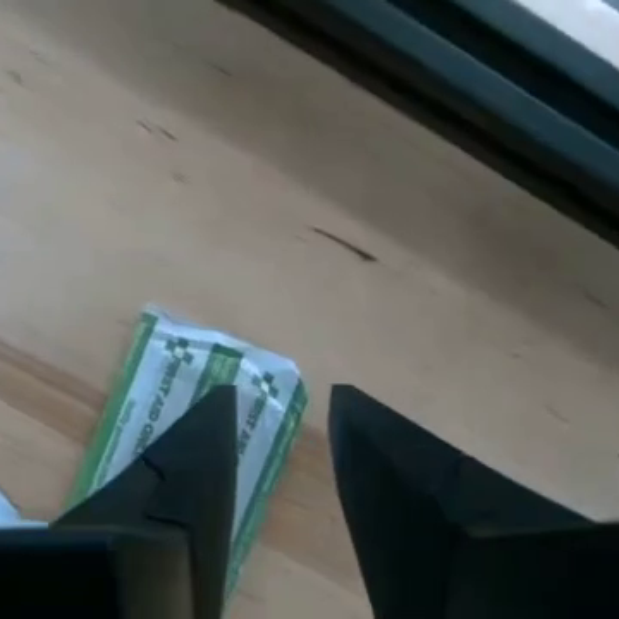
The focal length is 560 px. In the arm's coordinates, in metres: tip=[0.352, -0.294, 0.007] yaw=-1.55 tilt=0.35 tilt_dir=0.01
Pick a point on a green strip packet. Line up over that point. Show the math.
Green strip packet: at (183, 360)
Spot straight below the gripper: (286, 397)
Error right in the picture ≈ -0.022 m
Error up in the picture ≈ 0.008 m
Picture right, in the arm's axes = (cos(yaw), sin(yaw)) = (cos(-1.55), sin(-1.55)) = (0.021, -1.000)
Picture up, in the arm's axes = (-sin(yaw), cos(yaw)) = (1.000, 0.021)
Move = error right × picture right + error up × picture up = -0.022 × (0.021, -1.000) + 0.008 × (1.000, 0.021) = (0.008, 0.022) m
Goal = tip + move = (0.352, -0.294) + (0.008, 0.022) = (0.360, -0.272) m
Distance to move = √(0.008² + 0.022²) = 0.023 m
Lined up before the move (within 0.02 m)? 0.023 ≥ 0.02, so no
